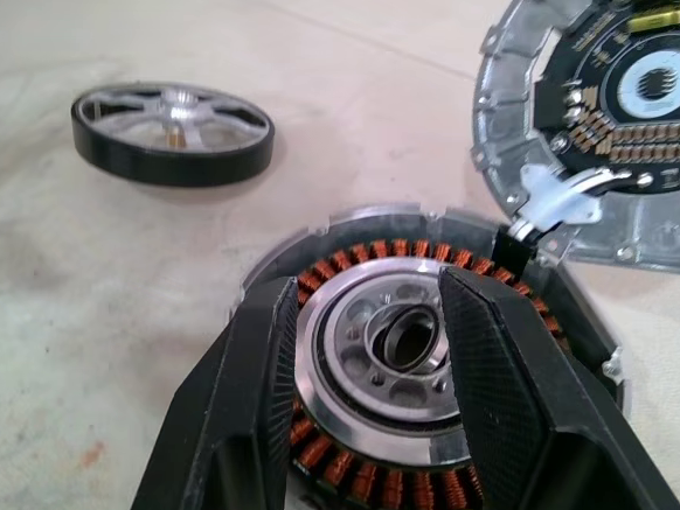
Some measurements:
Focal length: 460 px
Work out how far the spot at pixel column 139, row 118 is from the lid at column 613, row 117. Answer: Best guess: 17.6 centimetres.
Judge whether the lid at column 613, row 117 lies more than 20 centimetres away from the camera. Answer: No
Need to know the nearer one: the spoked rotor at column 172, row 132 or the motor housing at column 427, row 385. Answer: I'd say the motor housing.
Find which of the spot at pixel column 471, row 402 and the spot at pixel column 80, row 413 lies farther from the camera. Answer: I think the spot at pixel column 80, row 413.
